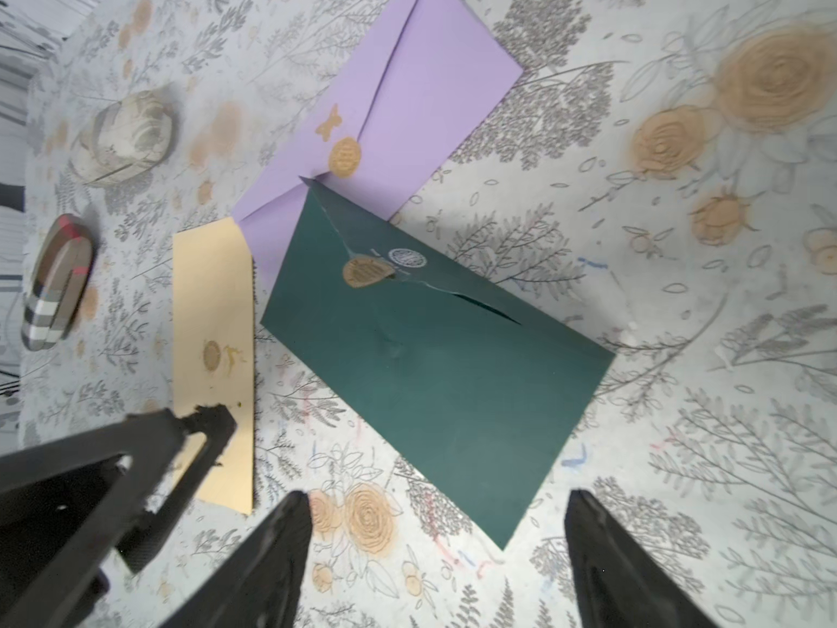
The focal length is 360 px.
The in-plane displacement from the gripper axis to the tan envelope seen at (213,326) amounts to 19.3 cm left and 6.7 cm down.
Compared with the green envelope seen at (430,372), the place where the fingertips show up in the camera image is lower.
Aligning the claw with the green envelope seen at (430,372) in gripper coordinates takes 0.6 cm left and 4.0 cm down.
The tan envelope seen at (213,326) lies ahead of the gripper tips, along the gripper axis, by 20.4 cm.
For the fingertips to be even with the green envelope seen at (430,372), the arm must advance 11.0 cm.
